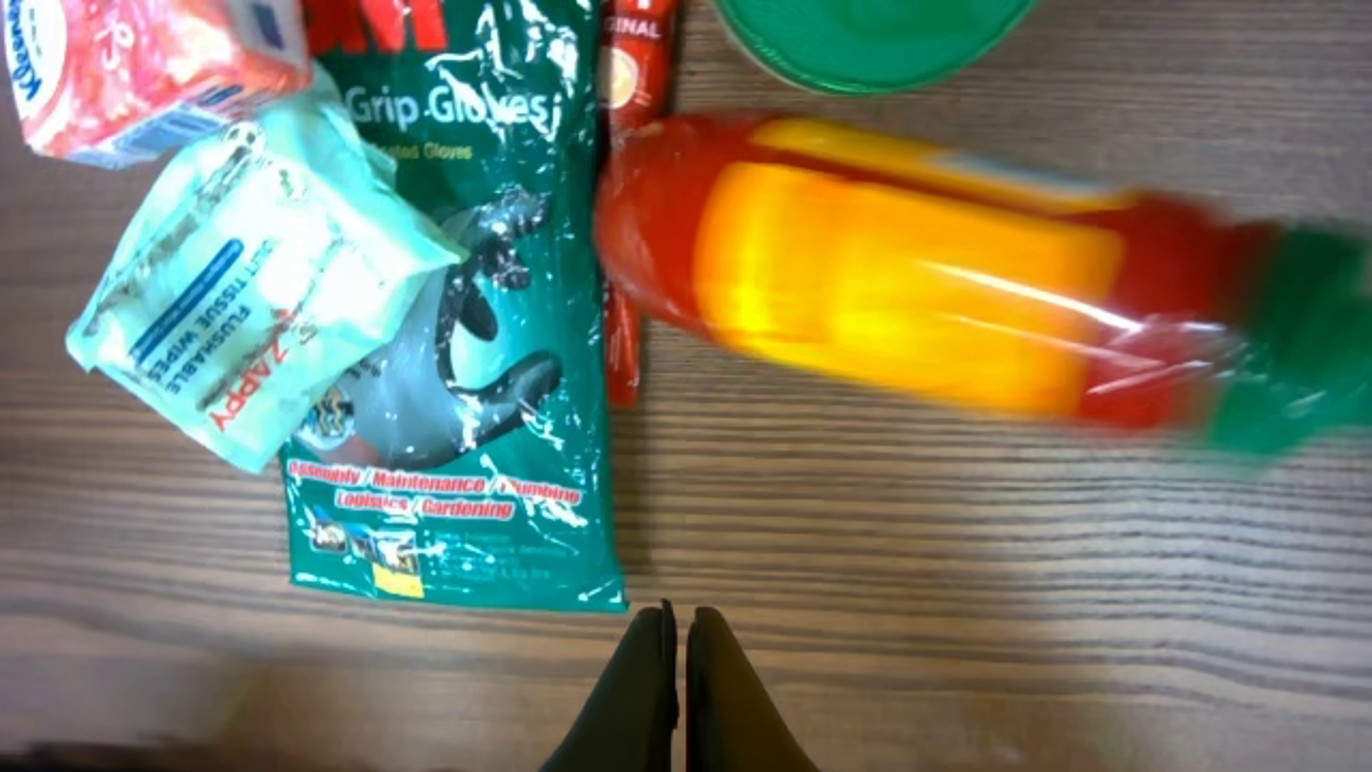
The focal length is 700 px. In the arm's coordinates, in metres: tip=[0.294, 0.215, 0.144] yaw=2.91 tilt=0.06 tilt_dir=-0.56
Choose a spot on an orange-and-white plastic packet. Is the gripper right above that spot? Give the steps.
Orange-and-white plastic packet: pixel (136, 71)
Where the gripper would land: (708, 305)
Error right in the image ≈ -0.144 m
Error up in the image ≈ 0.073 m
Image right, in the arm's axes = (cos(yaw), sin(yaw)) = (cos(2.91), sin(2.91)) = (-0.973, 0.230)
Image up, in the arm's axes = (-sin(yaw), cos(yaw)) = (-0.230, -0.973)
Move = error right × image right + error up × image up = -0.144 × (-0.973, 0.230) + 0.073 × (-0.230, -0.973) = (0.123, -0.104) m
Target = tip + move = (0.294, 0.215) + (0.123, -0.104) = (0.417, 0.111) m
Distance to move = √(0.123² + (-0.104)²) = 0.161 m
Lined up (within 0.02 m)? 0.161 ≥ 0.02, so no
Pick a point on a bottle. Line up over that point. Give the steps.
Bottle: pixel (965, 279)
Where the gripper would land: (708, 305)
Error right in the image ≈ 0.046 m
Error up in the image ≈ 0.039 m
Image right, in the arm's axes = (cos(yaw), sin(yaw)) = (cos(2.91), sin(2.91)) = (-0.973, 0.230)
Image up, in the arm's axes = (-sin(yaw), cos(yaw)) = (-0.230, -0.973)
Move = error right × image right + error up × image up = 0.046 × (-0.973, 0.230) + 0.039 × (-0.230, -0.973) = (-0.054, -0.027) m
Target = tip + move = (0.294, 0.215) + (-0.054, -0.027) = (0.240, 0.188) m
Distance to move = √((-0.054)² + (-0.027)²) = 0.060 m
Already lined up (within 0.02 m)? 0.060 ≥ 0.02, so no
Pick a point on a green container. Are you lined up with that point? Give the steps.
Green container: pixel (845, 46)
Where the gripper would land: (708, 305)
Error right in the image ≈ 0.026 m
Error up in the image ≈ 0.077 m
Image right, in the arm's axes = (cos(yaw), sin(yaw)) = (cos(2.91), sin(2.91)) = (-0.973, 0.230)
Image up, in the arm's axes = (-sin(yaw), cos(yaw)) = (-0.230, -0.973)
Move = error right × image right + error up × image up = 0.026 × (-0.973, 0.230) + 0.077 × (-0.230, -0.973) = (-0.043, -0.069) m
Target = tip + move = (0.294, 0.215) + (-0.043, -0.069) = (0.251, 0.146) m
Distance to move = √((-0.043)² + (-0.069)²) = 0.081 m
Lined up (within 0.02 m)? 0.081 ≥ 0.02, so no
